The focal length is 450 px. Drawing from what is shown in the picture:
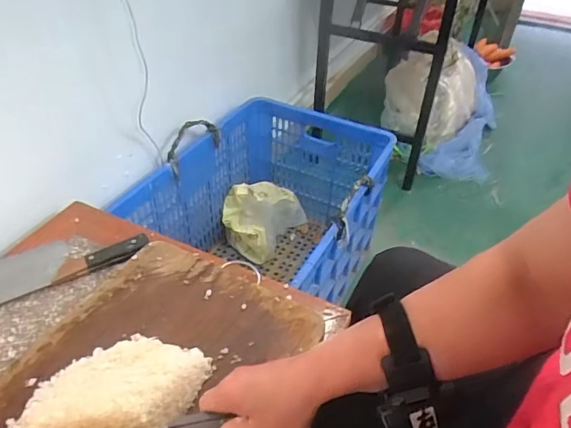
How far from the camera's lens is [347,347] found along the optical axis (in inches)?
13.68

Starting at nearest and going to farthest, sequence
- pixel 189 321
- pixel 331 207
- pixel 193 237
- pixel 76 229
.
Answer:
pixel 189 321
pixel 76 229
pixel 193 237
pixel 331 207

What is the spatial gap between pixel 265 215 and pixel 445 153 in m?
0.868

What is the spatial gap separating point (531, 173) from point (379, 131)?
1017 mm

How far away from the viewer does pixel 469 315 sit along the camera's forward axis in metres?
0.332

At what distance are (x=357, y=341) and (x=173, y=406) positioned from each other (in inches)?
8.64

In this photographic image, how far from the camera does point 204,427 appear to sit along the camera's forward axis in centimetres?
36.4

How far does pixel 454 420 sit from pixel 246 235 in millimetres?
771

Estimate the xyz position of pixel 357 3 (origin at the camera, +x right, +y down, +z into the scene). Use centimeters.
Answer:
(22.4, -66.0, 142.3)

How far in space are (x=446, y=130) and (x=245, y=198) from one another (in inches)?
39.13

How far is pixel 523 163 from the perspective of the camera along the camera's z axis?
1.880 m

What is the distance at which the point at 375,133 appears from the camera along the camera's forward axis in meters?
1.190

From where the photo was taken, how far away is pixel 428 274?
604 millimetres

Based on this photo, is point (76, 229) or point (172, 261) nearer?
point (172, 261)

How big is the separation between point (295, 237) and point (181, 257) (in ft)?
2.431

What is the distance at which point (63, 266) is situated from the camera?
0.641m

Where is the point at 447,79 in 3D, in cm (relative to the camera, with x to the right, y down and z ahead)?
(70.9, -58.8, 198.6)

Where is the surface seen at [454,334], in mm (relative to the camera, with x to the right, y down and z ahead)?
(124, 88, 332)

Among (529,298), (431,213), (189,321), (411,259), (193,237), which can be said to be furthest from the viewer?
(431,213)

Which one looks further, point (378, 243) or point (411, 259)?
point (378, 243)

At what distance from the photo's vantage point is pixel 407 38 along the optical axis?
90.20 inches

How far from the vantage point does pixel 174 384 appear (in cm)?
45.6

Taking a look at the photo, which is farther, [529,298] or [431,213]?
[431,213]
